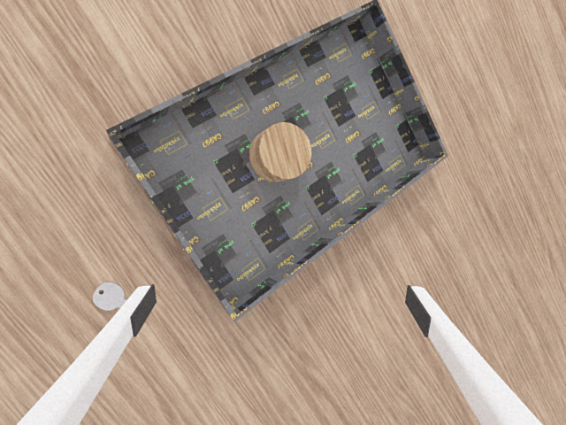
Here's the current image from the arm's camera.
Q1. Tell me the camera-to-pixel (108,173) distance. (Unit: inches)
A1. 11.8 inches

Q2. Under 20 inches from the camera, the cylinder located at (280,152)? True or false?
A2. true

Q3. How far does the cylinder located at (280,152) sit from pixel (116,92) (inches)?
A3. 6.0 inches

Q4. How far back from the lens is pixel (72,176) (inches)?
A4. 11.4 inches

